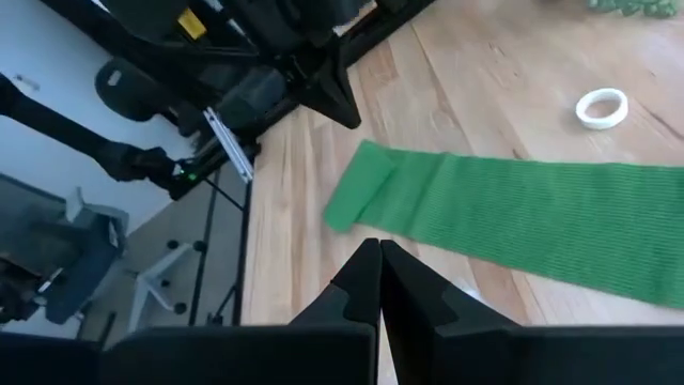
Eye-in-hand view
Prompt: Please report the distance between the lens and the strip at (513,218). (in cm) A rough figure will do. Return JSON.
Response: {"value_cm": 30}

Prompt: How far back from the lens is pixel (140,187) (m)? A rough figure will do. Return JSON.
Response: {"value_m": 2.78}

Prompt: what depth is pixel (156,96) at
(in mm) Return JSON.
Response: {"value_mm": 1639}

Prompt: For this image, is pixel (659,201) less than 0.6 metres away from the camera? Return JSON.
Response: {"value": true}

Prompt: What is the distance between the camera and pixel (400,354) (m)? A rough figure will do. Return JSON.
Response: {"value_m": 0.08}

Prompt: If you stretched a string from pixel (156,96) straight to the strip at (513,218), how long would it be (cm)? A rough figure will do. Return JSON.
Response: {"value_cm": 178}

